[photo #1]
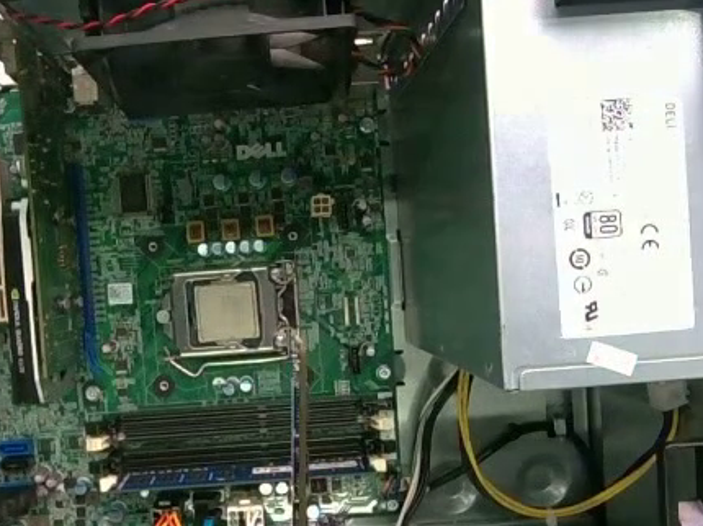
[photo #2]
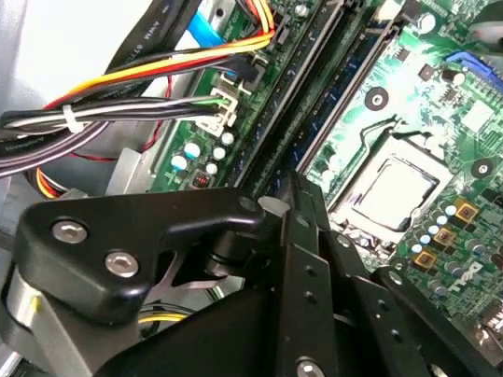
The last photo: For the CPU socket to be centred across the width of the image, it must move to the left.
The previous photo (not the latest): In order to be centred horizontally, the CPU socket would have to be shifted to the right.
